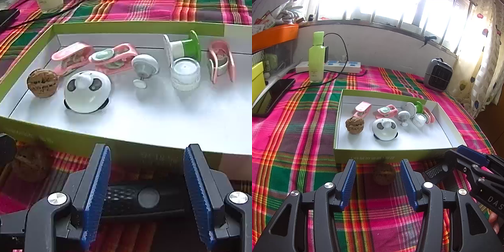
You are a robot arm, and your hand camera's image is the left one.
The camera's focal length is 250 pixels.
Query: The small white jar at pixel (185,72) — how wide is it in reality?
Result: The width of the small white jar at pixel (185,72) is 1.1 in.
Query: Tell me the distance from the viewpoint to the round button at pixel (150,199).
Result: The camera sees the round button at pixel (150,199) at a depth of 5.3 in.
